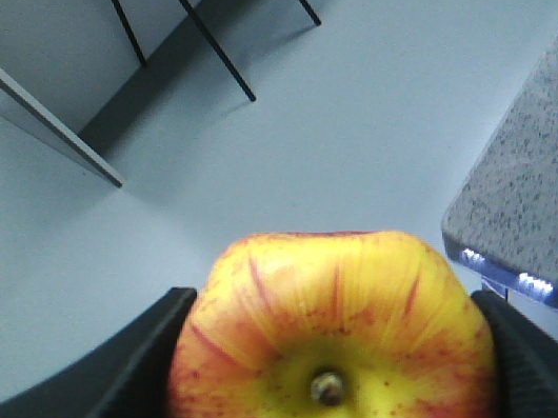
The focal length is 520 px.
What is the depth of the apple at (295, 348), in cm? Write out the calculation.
True size ≈ 5.9 cm
Edges: (176, 348), (493, 348)
Size in the image = 493 - 176 = 317 px
Distance from the camera = focal length · true size / size in the image = 520 · 5.9 / 317 = 9.7 cm
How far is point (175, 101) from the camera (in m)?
1.734
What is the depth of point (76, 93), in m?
1.715
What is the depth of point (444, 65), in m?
1.512
